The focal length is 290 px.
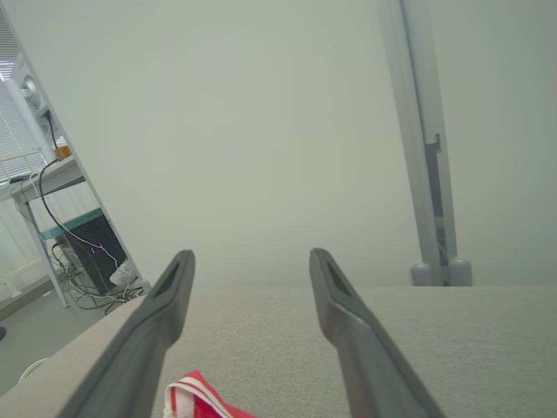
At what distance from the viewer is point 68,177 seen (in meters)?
1.199

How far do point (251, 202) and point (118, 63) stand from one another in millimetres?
535

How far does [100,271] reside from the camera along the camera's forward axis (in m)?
1.481

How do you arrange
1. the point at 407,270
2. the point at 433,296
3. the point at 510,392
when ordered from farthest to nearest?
the point at 407,270, the point at 433,296, the point at 510,392

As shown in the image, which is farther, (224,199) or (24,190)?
(24,190)

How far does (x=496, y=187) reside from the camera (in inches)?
21.92

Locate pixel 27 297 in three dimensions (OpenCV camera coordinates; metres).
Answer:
(-1.897, 0.663, 1.911)

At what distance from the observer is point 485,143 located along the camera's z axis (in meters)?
0.542

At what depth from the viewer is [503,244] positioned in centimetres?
58.3

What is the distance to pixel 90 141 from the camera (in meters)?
0.926

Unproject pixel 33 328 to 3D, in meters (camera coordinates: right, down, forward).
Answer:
(-1.417, 0.690, 1.449)

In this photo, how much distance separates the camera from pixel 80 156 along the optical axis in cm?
97.1

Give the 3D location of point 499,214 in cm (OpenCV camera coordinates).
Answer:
(41.1, 1.1, 57.0)

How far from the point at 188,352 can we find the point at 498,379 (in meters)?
0.331

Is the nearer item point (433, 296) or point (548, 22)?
point (433, 296)

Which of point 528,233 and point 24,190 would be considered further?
point 24,190

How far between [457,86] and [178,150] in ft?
2.130

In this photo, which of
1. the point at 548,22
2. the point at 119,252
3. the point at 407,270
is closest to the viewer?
the point at 548,22

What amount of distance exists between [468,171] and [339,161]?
0.236 meters

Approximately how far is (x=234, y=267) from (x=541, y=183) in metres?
0.715

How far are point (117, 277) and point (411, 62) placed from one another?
149.2cm

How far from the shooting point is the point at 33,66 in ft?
2.884

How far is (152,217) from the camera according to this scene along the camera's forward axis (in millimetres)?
935
